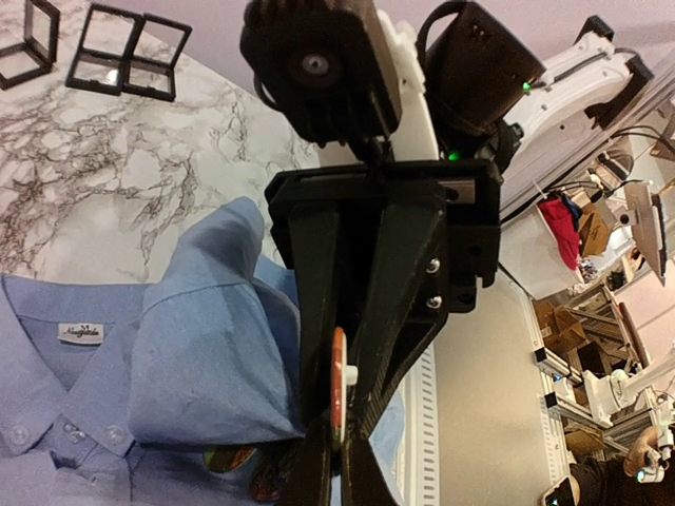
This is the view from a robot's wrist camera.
Gust hitting the garment at column 71, row 452 on its centre-facing side: would it move left or right in the photo?
[A] left
[B] right
A
If the garment at column 71, row 452 swapped spots with whatever lies at the centre of the frame, would the centre item head right or left?
[A] right
[B] left
B
